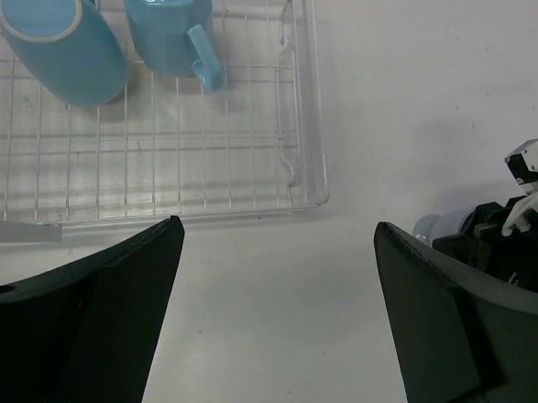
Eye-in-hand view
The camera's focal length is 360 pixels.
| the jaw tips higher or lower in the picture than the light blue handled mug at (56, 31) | lower |
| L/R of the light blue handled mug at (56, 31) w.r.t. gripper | left |
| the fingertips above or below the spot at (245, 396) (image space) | above |
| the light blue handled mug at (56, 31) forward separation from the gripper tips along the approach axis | 7 inches |
